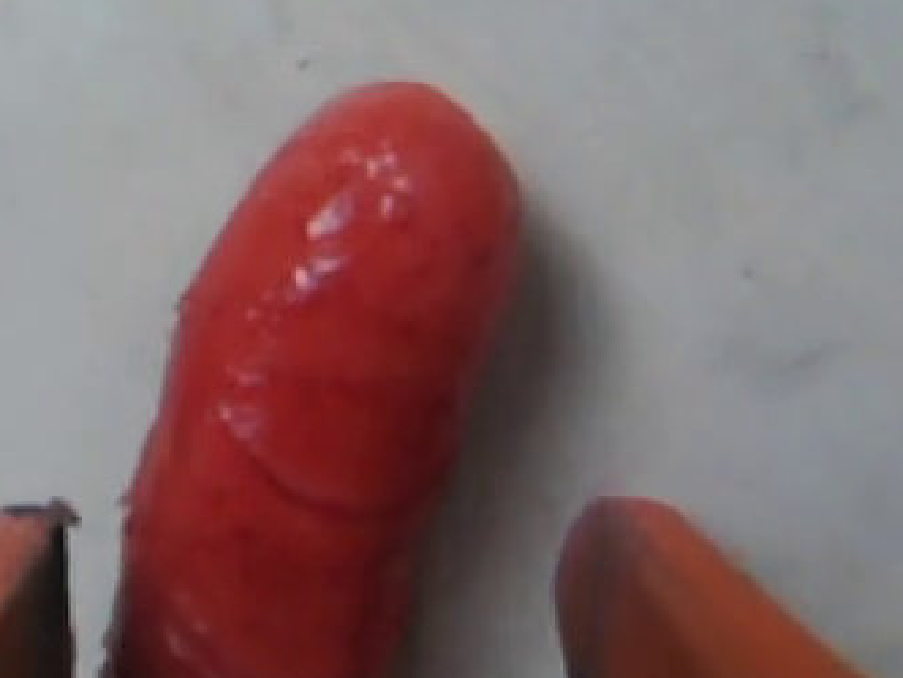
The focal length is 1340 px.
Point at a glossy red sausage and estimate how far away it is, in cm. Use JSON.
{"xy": [338, 311], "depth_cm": 10.5}
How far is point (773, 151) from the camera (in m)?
0.123
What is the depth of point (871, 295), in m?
0.124
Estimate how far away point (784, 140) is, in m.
0.123
